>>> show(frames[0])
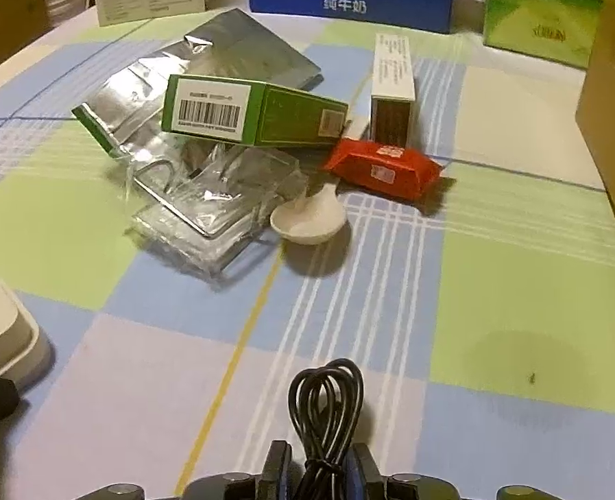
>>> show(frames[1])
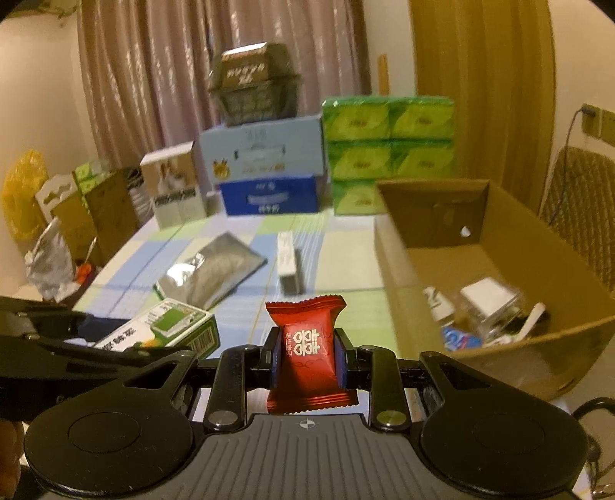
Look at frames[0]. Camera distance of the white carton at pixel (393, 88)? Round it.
Around 29cm
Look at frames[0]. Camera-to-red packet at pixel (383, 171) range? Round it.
Around 26cm
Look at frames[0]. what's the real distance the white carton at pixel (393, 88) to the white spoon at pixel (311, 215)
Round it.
Around 10cm
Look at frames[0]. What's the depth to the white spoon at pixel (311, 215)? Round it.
Around 25cm
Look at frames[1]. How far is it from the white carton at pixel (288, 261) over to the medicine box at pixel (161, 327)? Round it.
Around 25cm
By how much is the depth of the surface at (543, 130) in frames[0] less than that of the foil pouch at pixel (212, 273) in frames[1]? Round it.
7cm
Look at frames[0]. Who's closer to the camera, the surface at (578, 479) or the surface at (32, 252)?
The surface at (578, 479)
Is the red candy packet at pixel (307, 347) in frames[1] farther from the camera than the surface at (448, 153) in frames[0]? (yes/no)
No
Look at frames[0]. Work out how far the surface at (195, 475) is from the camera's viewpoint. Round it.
Around 15cm
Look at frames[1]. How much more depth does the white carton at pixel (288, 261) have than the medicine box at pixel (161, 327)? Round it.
Around 24cm
